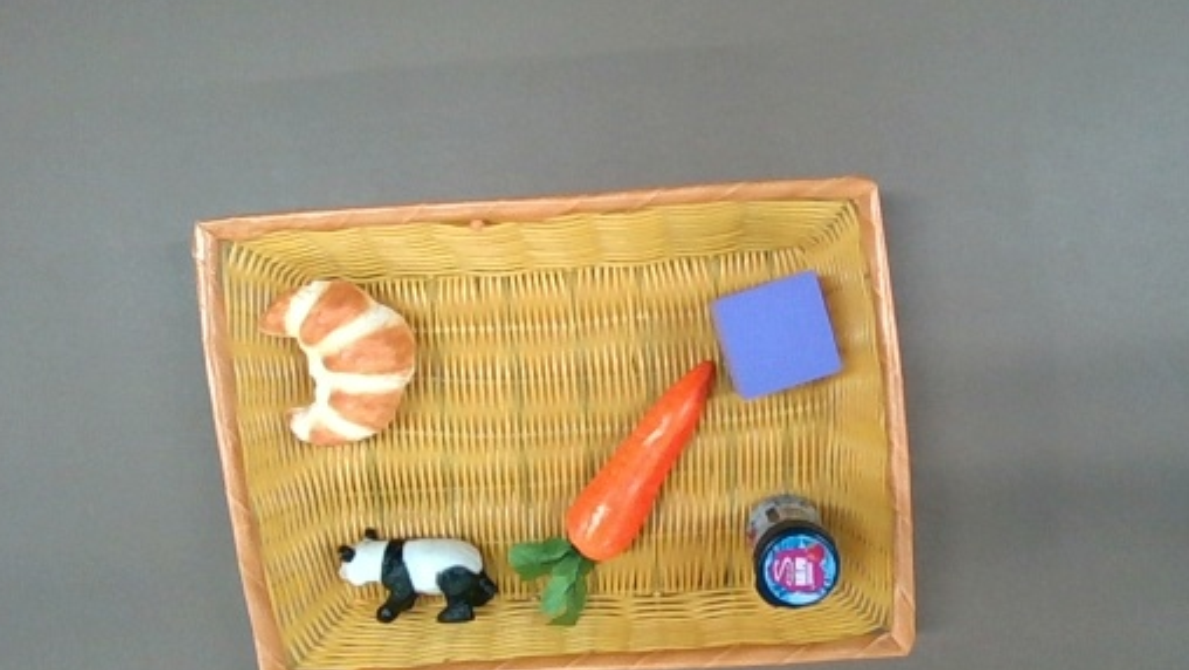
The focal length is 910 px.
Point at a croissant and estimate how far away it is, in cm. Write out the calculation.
Location: (352, 336)
Endpoints: (321, 281), (368, 436)
Span in pixels = √((368 − 321)² + (436 − 281)²) = 162 px
Real span ≈ 9.6 cm
Depth = focal length × real span / span in pixels = 910 × 9.6 / 162 = 53.9 cm
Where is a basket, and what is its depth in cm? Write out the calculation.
Location: (555, 312)
Endpoints: (222, 458), (902, 414)
Span in pixels = √((902 − 222)² + (458 − 414)²) = 681 px
Real span ≈ 39.6 cm
Depth = focal length × real span / span in pixels = 910 × 39.6 / 681 = 52.9 cm
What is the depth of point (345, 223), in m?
0.516
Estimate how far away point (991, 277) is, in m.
0.588
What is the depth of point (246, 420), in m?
0.536
